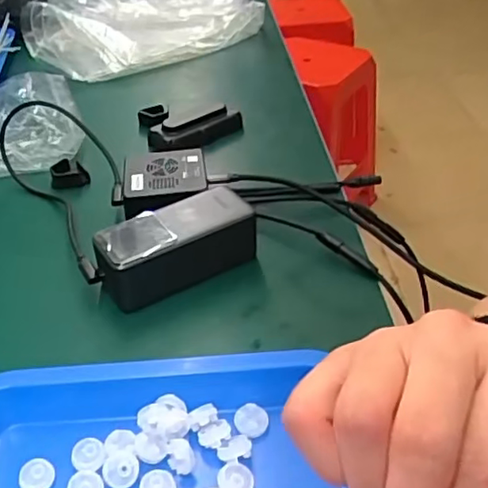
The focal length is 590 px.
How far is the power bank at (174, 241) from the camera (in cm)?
48.7
